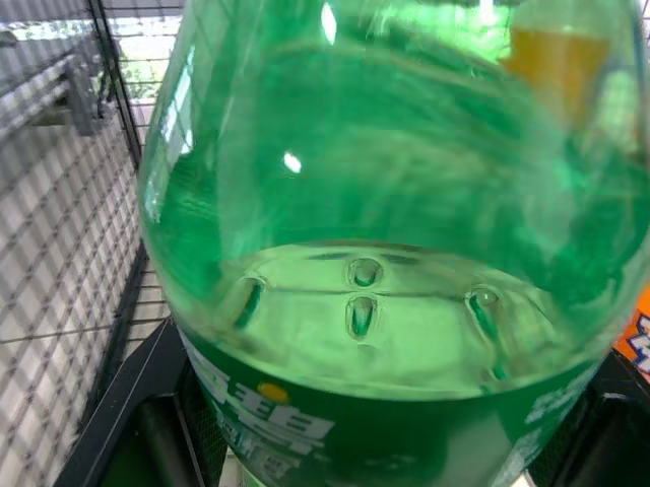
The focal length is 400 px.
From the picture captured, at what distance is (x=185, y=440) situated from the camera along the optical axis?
65 millimetres

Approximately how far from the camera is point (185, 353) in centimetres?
6.7

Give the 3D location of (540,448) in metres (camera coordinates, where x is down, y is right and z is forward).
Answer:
(0.032, 0.034, 0.062)

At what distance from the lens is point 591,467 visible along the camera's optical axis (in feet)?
0.20

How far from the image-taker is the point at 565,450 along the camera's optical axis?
6.5 cm

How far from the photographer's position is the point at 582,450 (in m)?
0.06

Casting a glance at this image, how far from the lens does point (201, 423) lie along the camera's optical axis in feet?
0.22

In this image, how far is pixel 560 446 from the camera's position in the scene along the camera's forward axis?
66mm

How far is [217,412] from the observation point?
0.06 meters

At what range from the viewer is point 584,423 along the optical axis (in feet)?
0.20
